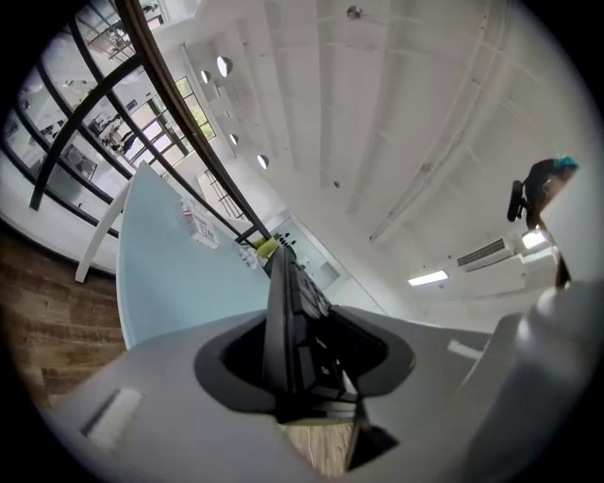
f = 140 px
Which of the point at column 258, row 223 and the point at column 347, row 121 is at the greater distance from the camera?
the point at column 347, row 121
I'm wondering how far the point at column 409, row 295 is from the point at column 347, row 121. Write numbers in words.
four hundred eighty-five centimetres
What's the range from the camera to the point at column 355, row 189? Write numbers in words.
three hundred fifty-five centimetres
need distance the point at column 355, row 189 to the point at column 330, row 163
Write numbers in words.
ninety-eight centimetres
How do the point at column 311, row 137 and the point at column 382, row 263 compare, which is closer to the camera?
the point at column 311, row 137
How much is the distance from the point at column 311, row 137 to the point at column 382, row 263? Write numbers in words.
four hundred sixteen centimetres
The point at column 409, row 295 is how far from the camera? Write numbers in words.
three hundred fifty-five centimetres
